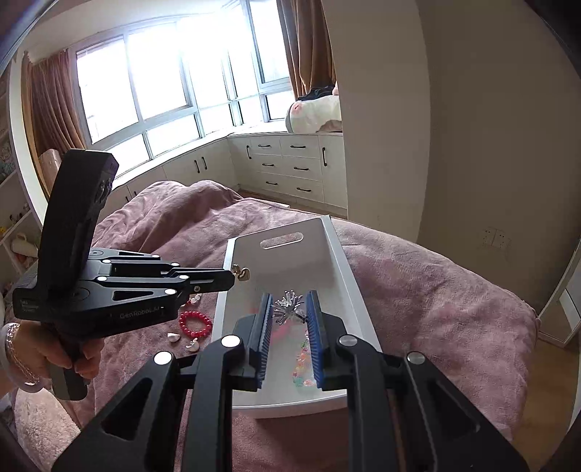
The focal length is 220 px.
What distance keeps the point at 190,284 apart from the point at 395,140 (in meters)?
0.86

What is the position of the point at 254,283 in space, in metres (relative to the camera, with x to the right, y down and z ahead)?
(-0.071, 0.082, 0.429)

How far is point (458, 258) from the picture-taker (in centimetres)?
85.8

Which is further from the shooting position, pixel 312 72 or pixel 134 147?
pixel 134 147

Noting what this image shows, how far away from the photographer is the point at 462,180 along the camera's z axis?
0.66 m

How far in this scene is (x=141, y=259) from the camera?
165 mm

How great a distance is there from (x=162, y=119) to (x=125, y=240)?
6.717 feet

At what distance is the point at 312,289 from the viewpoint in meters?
0.39

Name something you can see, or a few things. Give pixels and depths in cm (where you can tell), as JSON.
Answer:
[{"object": "white handled tray", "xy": [341, 254], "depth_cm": 29.9}, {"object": "colourful bead bracelet", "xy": [303, 359]}, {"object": "red bead bracelet", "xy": [195, 323]}, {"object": "silver spiky brooch", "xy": [289, 307]}]

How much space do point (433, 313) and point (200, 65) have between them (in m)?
3.04

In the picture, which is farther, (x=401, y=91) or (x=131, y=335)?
(x=401, y=91)

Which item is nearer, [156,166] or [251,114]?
[156,166]

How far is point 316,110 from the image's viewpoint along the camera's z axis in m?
1.20

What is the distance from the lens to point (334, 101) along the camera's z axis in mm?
1115

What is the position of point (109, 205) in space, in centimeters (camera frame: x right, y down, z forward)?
(-143.4, -28.4, 132.5)

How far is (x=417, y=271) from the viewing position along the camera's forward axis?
36.0 centimetres

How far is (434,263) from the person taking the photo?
361 millimetres

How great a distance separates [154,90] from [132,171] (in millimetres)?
939
